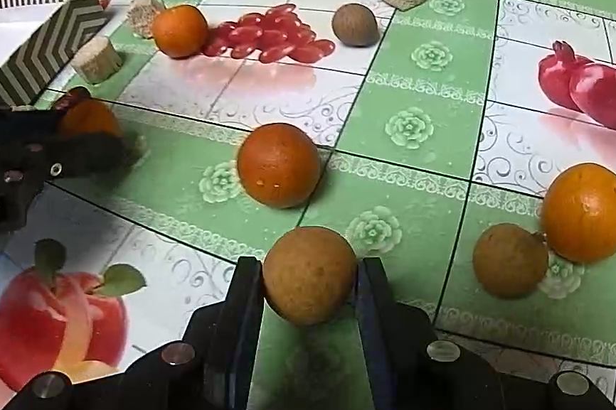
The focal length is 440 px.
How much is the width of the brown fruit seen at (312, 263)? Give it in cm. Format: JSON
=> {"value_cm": 2.3}
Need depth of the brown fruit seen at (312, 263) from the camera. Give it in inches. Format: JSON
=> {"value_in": 4.3}
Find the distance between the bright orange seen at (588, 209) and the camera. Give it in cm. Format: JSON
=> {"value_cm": 11.7}
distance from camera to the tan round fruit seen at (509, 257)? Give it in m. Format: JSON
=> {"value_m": 0.121}
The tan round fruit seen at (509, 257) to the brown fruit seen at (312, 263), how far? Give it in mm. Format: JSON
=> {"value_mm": 62}
